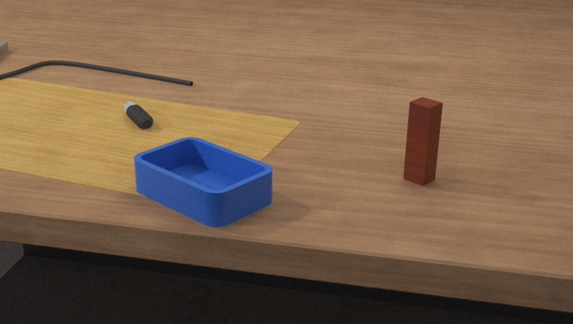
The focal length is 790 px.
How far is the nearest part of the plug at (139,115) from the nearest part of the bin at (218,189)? 97 mm
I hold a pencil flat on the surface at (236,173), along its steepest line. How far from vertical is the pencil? 0°
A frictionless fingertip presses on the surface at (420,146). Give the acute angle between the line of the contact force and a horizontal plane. 0°
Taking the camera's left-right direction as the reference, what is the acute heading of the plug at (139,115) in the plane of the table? 62°
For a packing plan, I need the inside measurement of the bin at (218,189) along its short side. 57 mm
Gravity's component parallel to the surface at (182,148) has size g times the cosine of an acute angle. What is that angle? 0°
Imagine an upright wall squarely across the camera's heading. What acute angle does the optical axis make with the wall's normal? 24°
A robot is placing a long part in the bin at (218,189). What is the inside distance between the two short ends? 92 mm
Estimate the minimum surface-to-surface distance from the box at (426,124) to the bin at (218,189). 120 mm
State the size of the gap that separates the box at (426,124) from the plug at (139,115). 252 mm
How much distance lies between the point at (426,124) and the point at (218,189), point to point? 176 mm
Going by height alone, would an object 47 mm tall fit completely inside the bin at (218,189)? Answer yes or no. no
